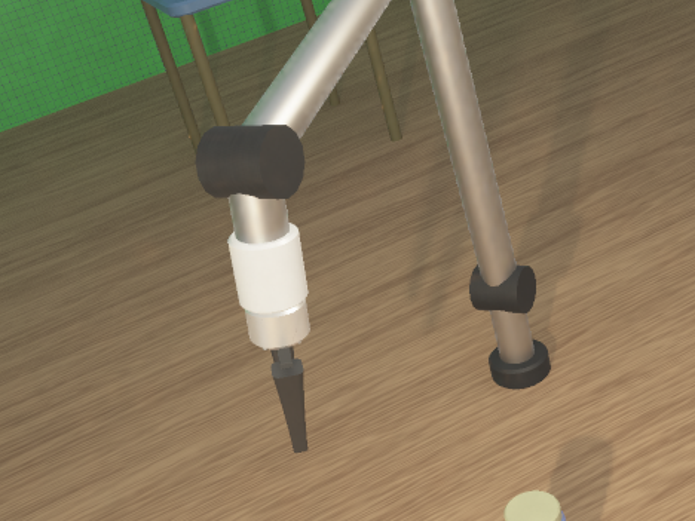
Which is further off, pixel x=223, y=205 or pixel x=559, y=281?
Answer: pixel x=223, y=205
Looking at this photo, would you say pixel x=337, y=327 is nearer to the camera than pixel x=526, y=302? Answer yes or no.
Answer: no
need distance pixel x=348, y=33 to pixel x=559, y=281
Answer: 81 centimetres
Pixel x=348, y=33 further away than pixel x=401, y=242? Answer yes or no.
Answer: no
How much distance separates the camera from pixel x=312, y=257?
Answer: 206 centimetres
